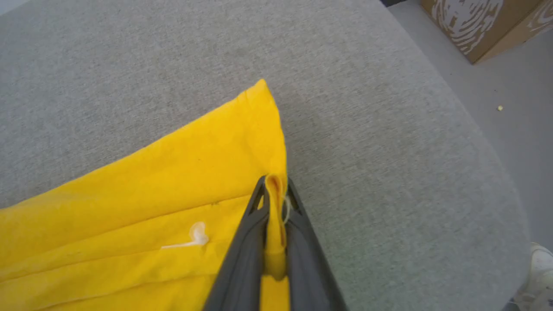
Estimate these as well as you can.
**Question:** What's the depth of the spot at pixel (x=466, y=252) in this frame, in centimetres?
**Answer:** Around 12.9 cm.

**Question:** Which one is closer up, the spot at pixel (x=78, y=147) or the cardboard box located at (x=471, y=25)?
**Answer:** The spot at pixel (x=78, y=147) is the nearer one.

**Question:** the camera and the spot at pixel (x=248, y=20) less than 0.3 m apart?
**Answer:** yep

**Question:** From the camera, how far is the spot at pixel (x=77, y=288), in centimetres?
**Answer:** That's 11.6 cm.

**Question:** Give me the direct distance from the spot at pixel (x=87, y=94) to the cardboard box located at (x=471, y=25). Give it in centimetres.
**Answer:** About 76.7 cm apart.

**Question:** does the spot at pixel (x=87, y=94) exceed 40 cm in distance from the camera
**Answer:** nope

